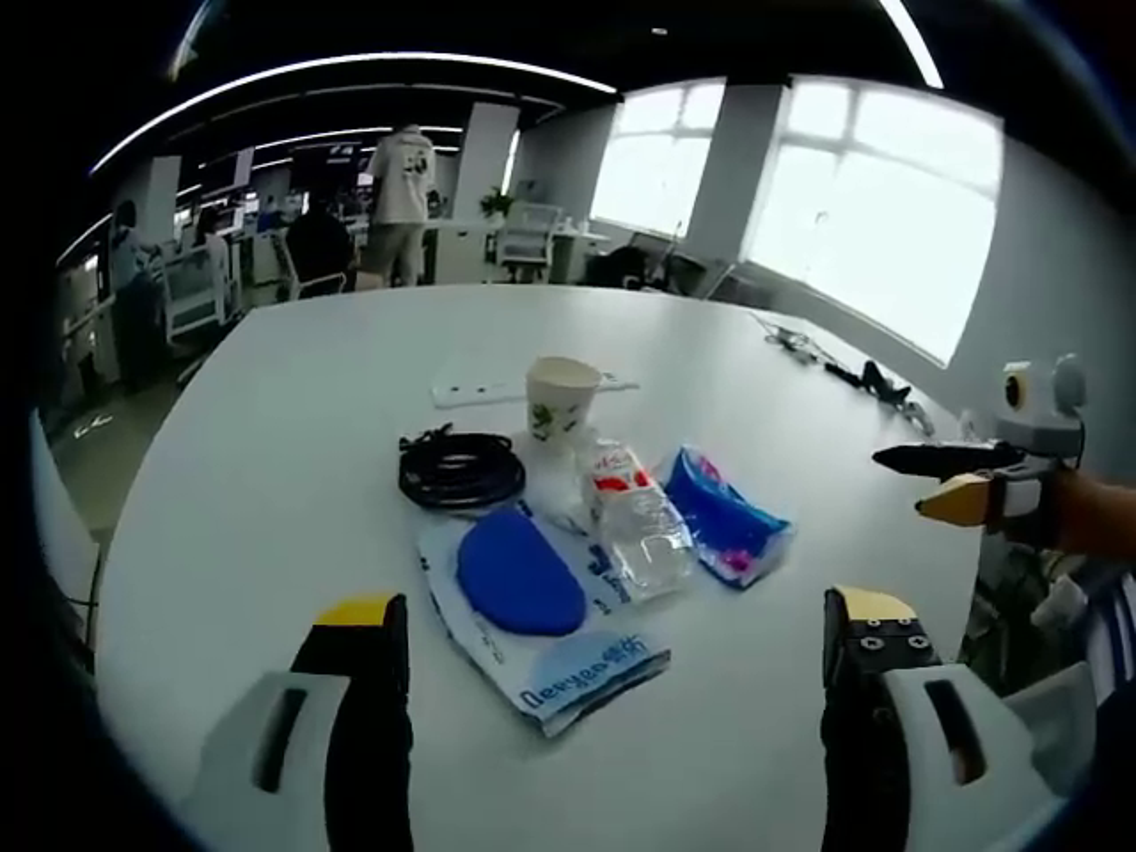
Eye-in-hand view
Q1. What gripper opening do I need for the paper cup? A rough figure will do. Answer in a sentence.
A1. The paper cup is approximately 0.06 metres in width.

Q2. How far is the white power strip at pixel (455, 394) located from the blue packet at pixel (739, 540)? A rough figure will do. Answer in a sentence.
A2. The white power strip at pixel (455, 394) and the blue packet at pixel (739, 540) sit about 0.36 metres from each other.

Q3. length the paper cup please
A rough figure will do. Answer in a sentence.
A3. The real-world length of the paper cup comes to approximately 0.09 metres.

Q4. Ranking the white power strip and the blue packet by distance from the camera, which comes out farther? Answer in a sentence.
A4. Of the white power strip and the blue packet, the one sitting further away is the white power strip.

